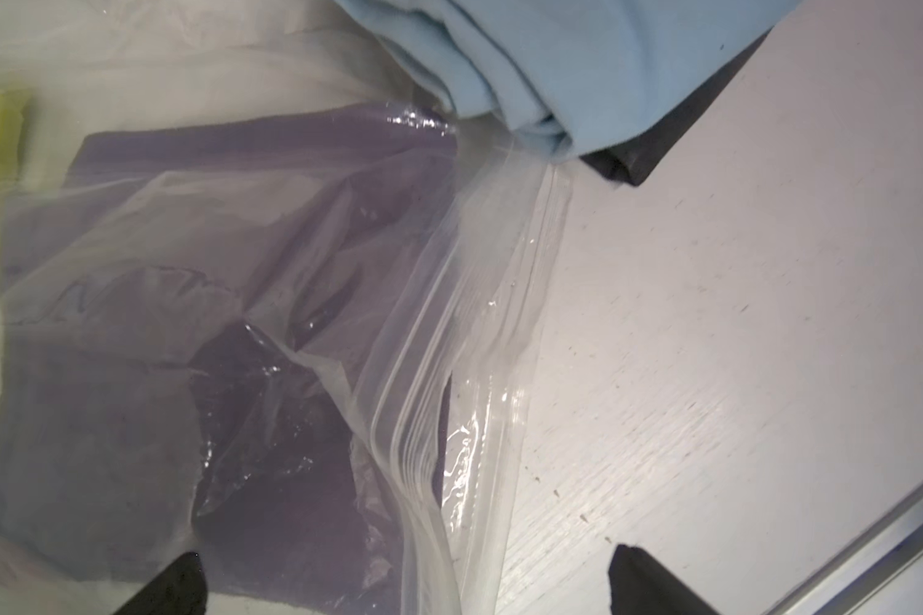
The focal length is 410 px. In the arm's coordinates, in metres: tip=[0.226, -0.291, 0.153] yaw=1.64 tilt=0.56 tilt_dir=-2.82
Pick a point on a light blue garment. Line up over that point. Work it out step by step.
Light blue garment: at (653, 23)
Where the gripper would land: (454, 447)
Gap right in the image: about 0.085 m
Gap up in the image: about 0.170 m
Image right, in the arm's axes = (cos(yaw), sin(yaw)) = (cos(1.64), sin(1.64)) = (-0.069, 0.998)
Image up, in the arm's axes = (-sin(yaw), cos(yaw)) = (-0.998, -0.069)
Move = gap right * image right + gap up * image up = 0.085 * (-0.069, 0.998) + 0.170 * (-0.998, -0.069) = (-0.176, 0.073) m
New position = tip + move = (0.226, -0.291) + (-0.176, 0.073) = (0.050, -0.218) m
Length of the move = sqrt((-0.176)^2 + 0.073^2) = 0.191 m
Lined up before the move (within 0.02 m)? 0.191 >= 0.02, so no
